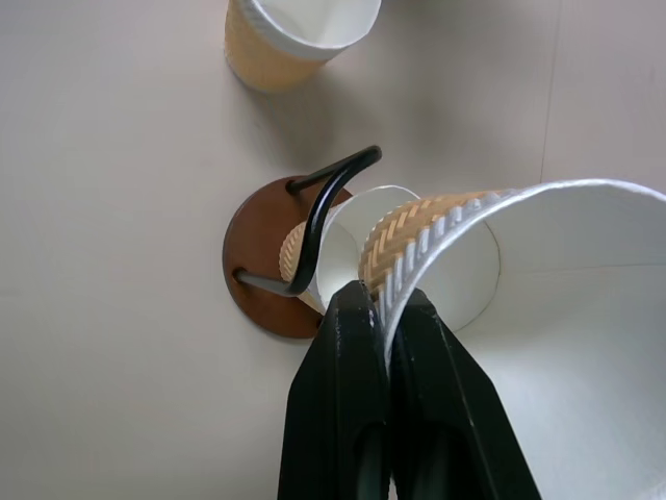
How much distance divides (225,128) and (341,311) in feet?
0.721

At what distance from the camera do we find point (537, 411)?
4.55 inches

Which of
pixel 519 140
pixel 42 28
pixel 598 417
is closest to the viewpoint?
pixel 598 417

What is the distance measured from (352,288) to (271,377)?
212 mm

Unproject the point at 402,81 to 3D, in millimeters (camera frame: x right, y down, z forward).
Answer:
(58, -130, 316)

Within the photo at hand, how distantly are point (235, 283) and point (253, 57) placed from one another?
0.132 metres

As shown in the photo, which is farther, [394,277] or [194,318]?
[194,318]

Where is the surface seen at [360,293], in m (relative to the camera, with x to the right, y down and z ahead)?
(0.006, 0.008, 0.080)

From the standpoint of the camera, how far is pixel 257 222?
0.266 meters

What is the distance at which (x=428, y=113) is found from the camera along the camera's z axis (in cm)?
32.7

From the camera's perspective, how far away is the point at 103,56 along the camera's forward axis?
0.763 feet

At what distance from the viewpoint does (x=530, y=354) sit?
128 mm

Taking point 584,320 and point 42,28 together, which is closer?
point 584,320

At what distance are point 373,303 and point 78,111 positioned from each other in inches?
8.93

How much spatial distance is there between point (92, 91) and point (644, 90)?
0.545 meters

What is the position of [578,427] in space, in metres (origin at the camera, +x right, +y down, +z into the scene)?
(0.066, 0.047, 0.107)

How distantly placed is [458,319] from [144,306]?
7.11 inches

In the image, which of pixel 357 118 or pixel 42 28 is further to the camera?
pixel 357 118

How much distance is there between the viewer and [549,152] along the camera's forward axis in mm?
392

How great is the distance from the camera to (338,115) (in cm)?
29.5

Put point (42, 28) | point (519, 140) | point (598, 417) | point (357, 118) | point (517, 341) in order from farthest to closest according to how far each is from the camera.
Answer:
point (519, 140)
point (357, 118)
point (42, 28)
point (517, 341)
point (598, 417)

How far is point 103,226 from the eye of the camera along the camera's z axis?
232mm

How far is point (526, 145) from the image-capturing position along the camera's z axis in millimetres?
378
